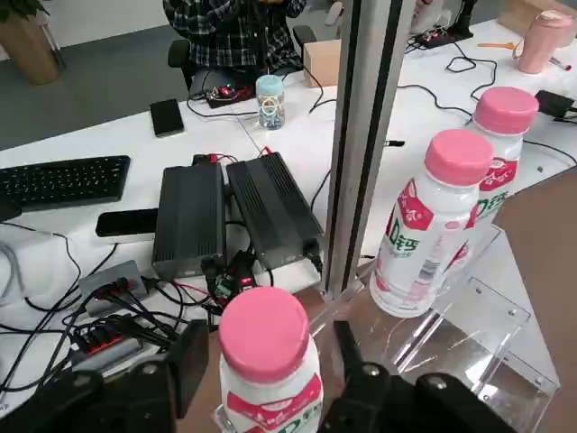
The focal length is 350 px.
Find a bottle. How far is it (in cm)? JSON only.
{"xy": [431, 214], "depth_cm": 24.9}
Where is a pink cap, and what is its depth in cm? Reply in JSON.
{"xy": [265, 328], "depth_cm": 15.0}
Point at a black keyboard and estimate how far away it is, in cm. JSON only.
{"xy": [91, 180], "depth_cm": 78.4}
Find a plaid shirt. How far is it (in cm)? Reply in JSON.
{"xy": [221, 27], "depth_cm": 150.9}
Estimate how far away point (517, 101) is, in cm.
25.9
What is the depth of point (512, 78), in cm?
106.4
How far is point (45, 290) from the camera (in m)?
0.624
